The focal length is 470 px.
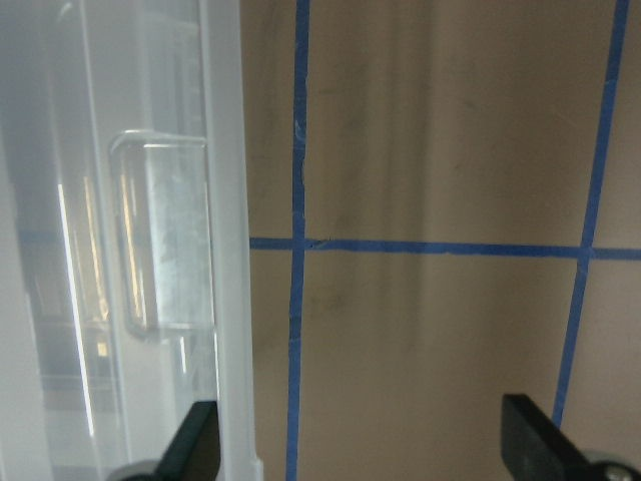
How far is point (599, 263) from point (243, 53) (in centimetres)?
33.4

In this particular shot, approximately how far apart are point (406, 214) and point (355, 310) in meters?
0.091

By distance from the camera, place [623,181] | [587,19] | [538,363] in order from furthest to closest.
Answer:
1. [538,363]
2. [623,181]
3. [587,19]

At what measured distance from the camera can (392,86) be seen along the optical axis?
1.168 feet

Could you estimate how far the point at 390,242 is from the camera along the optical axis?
383 mm

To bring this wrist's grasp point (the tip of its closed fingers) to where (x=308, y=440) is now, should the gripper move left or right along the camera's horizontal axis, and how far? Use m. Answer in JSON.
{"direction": "left", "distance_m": 0.024}

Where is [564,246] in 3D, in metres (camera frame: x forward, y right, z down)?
(0.386, 0.201, 0.005)

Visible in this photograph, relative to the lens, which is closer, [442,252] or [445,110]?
[445,110]

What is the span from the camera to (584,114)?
14.32 inches

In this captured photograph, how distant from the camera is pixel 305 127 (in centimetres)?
36.1

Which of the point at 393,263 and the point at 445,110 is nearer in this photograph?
the point at 445,110

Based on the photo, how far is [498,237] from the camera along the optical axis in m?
0.384

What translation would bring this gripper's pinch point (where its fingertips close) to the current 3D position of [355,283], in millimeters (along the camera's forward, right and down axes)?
(229, 15, -22)

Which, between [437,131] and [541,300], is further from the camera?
[541,300]

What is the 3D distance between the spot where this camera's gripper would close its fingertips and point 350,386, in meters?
0.260

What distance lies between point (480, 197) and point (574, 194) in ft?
0.252

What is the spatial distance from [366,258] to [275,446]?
0.192 metres

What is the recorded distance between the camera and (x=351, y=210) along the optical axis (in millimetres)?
376

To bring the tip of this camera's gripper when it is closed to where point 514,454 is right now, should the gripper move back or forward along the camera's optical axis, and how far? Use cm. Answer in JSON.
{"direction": "back", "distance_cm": 2.4}

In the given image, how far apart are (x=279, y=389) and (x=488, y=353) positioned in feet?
0.606

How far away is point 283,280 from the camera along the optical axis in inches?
15.24

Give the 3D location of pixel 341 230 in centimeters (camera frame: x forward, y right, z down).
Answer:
(37.9, 1.5, -0.8)

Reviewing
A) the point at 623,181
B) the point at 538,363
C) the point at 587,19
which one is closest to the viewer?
the point at 587,19

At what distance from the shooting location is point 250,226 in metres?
0.377

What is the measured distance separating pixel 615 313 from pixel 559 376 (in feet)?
0.239

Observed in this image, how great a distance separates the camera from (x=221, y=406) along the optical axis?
26.5 centimetres

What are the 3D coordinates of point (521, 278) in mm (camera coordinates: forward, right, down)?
(392, 167, 32)
